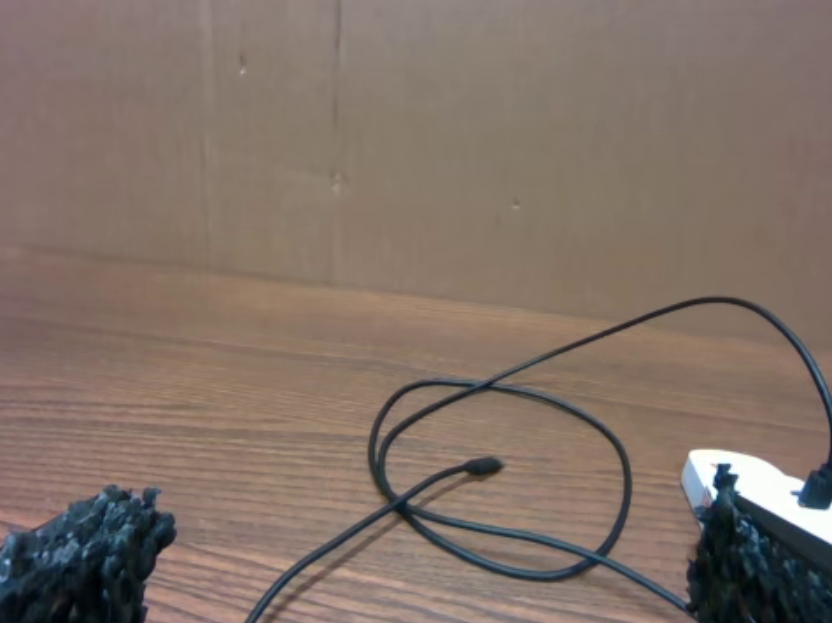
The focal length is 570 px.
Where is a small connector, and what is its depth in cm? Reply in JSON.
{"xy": [824, 482], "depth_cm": 28.3}
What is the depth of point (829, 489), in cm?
28.4
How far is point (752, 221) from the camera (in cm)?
56.7
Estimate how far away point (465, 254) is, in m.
0.620
